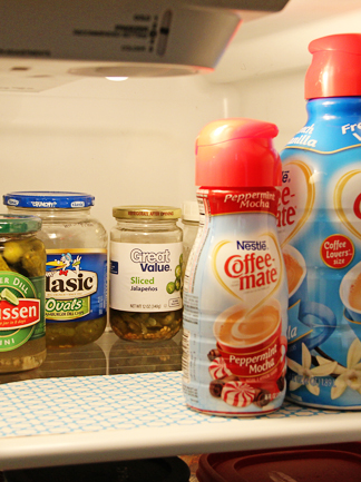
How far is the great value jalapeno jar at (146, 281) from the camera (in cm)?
87.4
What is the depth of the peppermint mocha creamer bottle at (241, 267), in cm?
62.7
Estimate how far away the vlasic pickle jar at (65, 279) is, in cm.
84.7
